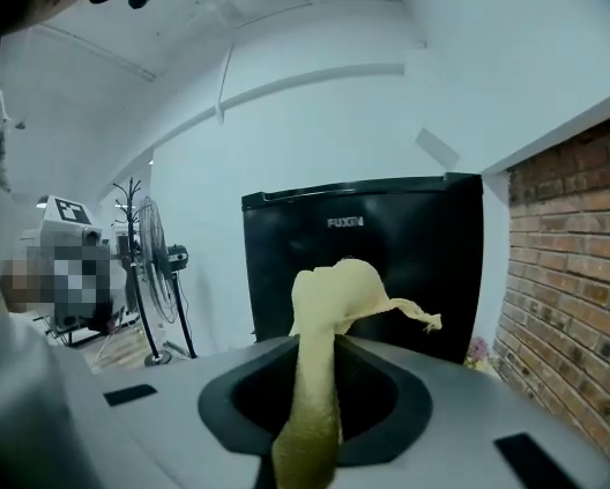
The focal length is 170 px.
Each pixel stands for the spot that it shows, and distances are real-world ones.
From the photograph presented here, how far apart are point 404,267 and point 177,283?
1.29 meters

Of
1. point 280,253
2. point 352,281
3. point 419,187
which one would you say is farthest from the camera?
point 280,253

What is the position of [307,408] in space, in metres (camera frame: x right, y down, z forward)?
(0.000, 0.100, 0.081)

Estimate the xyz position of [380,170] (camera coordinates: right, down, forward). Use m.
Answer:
(0.384, -0.386, 0.813)

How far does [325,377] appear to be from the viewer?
0.09m

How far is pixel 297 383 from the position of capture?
8.8cm

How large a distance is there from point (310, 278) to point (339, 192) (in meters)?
0.18

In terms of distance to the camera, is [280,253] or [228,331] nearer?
[280,253]

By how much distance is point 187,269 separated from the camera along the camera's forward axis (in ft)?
4.22

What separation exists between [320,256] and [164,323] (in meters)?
2.20

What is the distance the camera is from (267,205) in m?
0.32

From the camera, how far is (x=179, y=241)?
51.50 inches

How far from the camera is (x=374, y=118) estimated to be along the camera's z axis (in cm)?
80.4

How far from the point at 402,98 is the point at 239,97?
108.2 centimetres

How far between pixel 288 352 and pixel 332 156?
974 mm

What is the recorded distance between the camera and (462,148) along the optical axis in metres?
0.54

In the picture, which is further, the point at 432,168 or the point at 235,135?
the point at 235,135

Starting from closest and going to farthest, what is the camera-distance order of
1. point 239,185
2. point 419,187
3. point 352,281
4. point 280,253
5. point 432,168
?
point 352,281 < point 419,187 < point 280,253 < point 432,168 < point 239,185

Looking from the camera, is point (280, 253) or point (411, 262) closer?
point (411, 262)

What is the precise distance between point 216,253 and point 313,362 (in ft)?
4.08

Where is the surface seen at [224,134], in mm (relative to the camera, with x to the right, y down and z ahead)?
(-593, -801, 1112)

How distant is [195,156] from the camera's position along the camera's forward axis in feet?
3.99

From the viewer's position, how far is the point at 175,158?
51.97 inches
